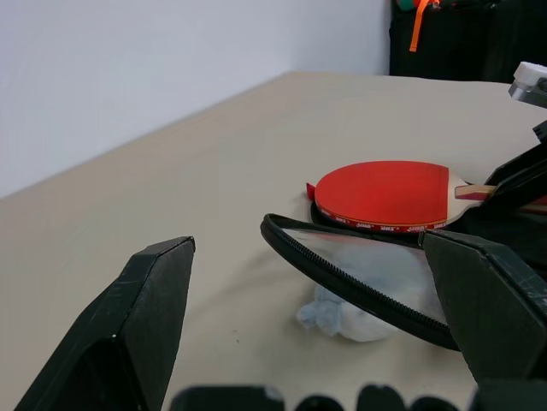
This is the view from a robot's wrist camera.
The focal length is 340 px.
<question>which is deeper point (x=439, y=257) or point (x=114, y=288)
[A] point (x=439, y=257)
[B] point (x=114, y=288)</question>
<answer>A</answer>
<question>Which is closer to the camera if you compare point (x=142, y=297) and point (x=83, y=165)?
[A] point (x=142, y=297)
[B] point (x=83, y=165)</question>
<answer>A</answer>
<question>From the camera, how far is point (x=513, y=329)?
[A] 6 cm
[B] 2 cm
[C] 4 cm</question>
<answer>A</answer>
